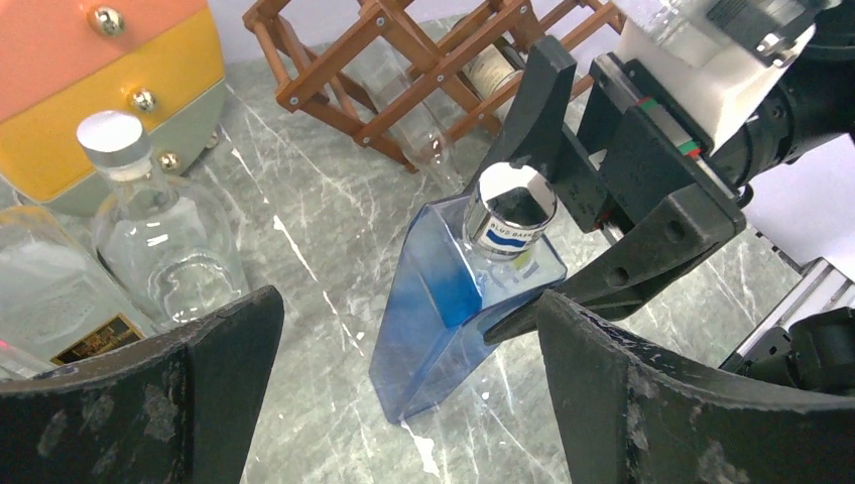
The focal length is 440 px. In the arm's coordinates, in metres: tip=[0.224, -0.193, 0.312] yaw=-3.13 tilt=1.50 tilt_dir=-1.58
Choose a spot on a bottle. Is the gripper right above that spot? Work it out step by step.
Bottle: pixel (479, 262)
Going straight down, the gripper lands at: (347, 449)
Offset right in the image ≈ 0.035 m
Offset up in the image ≈ 0.033 m
Image right, in the arm's axes = (cos(yaw), sin(yaw)) = (cos(-3.13), sin(-3.13)) = (-1.000, -0.012)
Image up, in the arm's axes = (-sin(yaw), cos(yaw)) = (0.012, -1.000)
Move = offset right × image right + offset up × image up = 0.035 × (-1.000, -0.012) + 0.033 × (0.012, -1.000) = (-0.035, -0.033) m
Goal = tip + move = (0.224, -0.193) + (-0.035, -0.033) = (0.189, -0.226) m
Distance to move = √((-0.035)² + (-0.033)²) = 0.048 m
Lined up (within 0.02 m)? 0.048 ≥ 0.02, so no
